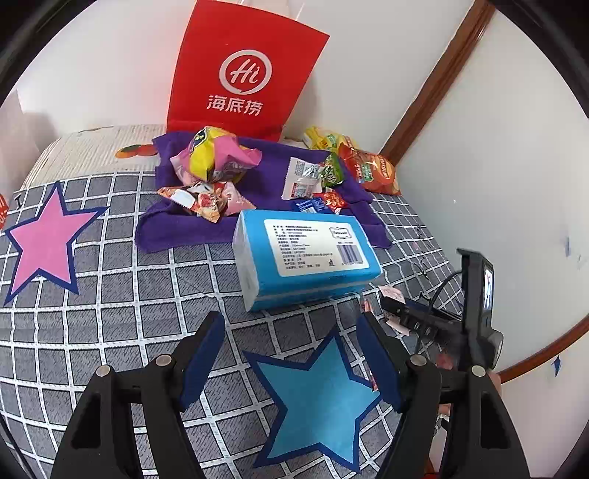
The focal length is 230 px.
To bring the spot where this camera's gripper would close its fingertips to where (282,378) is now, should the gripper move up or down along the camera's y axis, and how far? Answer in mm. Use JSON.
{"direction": "down", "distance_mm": 80}

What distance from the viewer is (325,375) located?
20.7 centimetres

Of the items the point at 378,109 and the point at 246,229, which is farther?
the point at 378,109

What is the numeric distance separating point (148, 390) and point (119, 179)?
30.5 centimetres

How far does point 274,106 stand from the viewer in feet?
1.12

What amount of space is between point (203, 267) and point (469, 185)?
71.1 centimetres

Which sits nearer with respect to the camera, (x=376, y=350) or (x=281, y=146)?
(x=376, y=350)

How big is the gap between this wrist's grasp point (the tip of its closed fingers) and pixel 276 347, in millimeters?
97

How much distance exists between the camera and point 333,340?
0.780ft

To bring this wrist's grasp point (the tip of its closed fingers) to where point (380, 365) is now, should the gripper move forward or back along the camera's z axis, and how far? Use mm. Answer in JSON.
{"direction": "back", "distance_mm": 52}

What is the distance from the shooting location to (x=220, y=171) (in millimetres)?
225

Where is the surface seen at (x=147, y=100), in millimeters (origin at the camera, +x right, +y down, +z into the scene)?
(-288, -315, 308)

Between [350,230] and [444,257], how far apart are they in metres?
0.38

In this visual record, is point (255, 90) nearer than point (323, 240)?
No

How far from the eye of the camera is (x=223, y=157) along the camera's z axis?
0.684ft

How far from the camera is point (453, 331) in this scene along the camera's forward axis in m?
0.17

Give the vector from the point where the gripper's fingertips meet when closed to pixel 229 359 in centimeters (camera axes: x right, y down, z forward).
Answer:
(-5.4, 5.8, 5.3)

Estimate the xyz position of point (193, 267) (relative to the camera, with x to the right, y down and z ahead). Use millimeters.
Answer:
(-102, 12, 223)

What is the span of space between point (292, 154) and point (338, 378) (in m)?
0.38

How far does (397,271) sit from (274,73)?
0.39 m

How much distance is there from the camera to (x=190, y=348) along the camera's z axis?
7.8cm

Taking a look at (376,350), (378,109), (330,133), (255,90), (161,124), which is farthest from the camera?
(378,109)

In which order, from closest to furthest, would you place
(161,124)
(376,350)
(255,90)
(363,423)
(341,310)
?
(376,350) < (363,423) < (341,310) < (255,90) < (161,124)

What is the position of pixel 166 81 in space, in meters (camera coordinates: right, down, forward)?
(-0.244, -0.344, 0.294)

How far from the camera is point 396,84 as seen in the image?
0.47m

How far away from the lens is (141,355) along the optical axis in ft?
0.50

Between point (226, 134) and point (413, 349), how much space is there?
1.195ft
